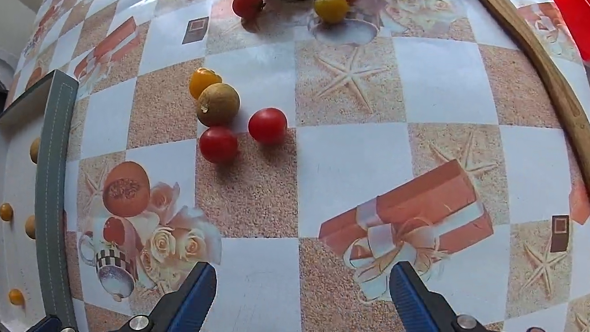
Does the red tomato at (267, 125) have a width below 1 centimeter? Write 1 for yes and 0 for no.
0

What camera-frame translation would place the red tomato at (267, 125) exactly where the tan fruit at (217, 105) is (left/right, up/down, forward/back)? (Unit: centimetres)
2.9 centimeters left, 1.3 centimeters up, 0.0 centimeters forward.

